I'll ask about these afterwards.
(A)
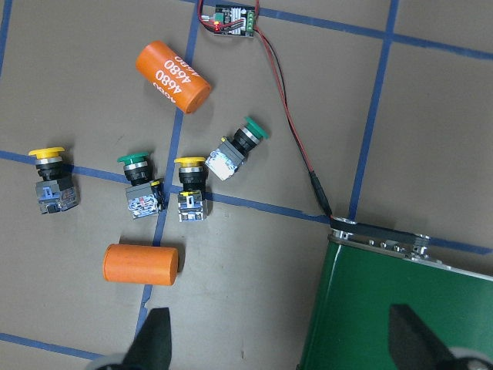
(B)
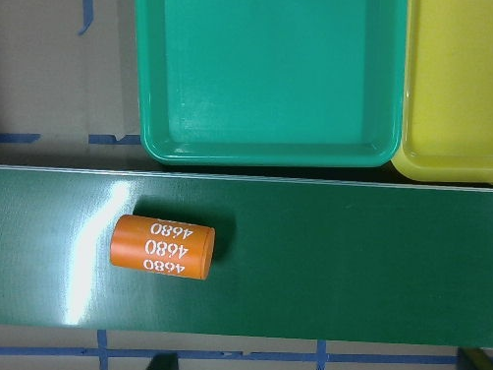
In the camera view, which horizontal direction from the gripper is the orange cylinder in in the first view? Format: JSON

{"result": "left"}

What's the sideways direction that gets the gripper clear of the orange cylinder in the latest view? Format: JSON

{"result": "right"}

